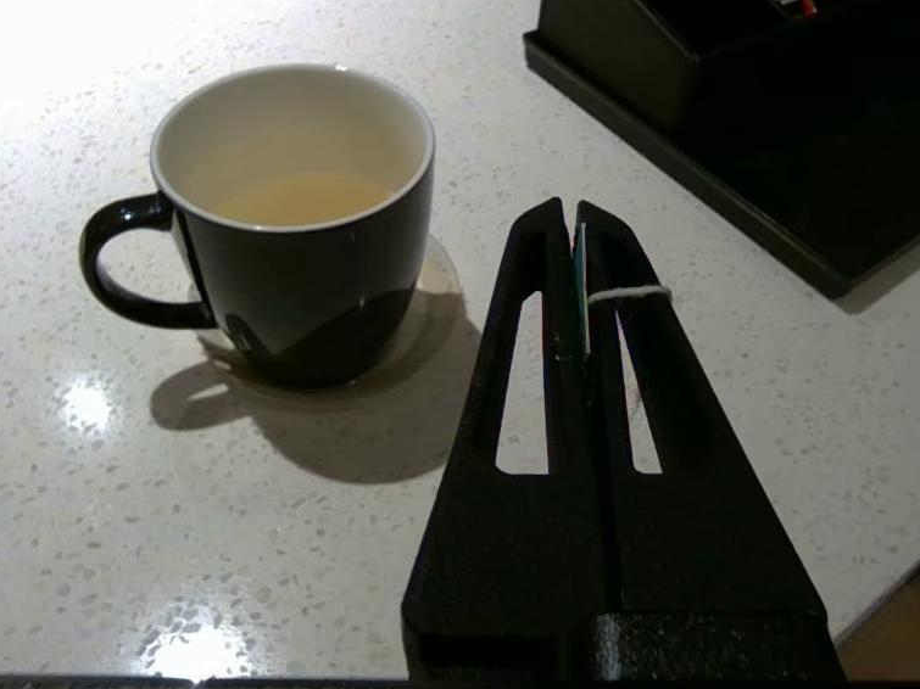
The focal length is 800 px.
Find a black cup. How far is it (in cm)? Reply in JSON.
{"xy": [291, 125], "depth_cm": 29.2}
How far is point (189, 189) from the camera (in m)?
0.263
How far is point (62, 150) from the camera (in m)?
0.386
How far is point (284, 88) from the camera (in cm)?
28.7
